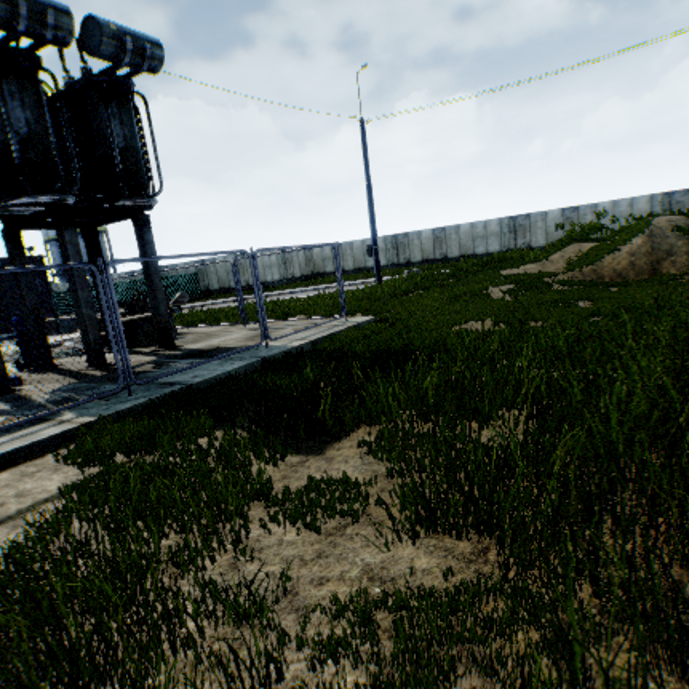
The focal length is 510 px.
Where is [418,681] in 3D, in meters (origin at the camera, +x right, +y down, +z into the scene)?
(0.32, 1.49, 2.16)

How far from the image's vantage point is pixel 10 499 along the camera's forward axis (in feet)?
16.0

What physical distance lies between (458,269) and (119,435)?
54.2ft

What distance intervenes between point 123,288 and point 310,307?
31.2 metres

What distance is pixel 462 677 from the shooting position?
2170 mm

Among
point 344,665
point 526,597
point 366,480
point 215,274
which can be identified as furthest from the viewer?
point 215,274

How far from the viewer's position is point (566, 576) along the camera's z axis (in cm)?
271

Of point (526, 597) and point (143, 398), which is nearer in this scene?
point (526, 597)

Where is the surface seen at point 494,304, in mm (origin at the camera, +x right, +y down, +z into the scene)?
(3579, -904, 12537)

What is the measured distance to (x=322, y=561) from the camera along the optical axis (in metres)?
3.23

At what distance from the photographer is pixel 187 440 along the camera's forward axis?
234 inches

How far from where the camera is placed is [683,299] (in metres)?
10.9

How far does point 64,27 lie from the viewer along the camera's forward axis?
10673 millimetres

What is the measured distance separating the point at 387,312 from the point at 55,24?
10.3 m

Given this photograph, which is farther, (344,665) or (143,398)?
(143,398)

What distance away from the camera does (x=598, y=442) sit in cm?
372

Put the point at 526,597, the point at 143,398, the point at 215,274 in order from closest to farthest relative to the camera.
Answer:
the point at 526,597 → the point at 143,398 → the point at 215,274

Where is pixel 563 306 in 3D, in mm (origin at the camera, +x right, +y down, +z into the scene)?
(4925, -814, 11882)

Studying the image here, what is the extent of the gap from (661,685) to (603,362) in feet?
15.4

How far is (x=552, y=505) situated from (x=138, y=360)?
11.1 metres

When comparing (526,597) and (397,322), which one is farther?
(397,322)

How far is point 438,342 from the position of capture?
29.6ft

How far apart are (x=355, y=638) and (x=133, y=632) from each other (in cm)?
115
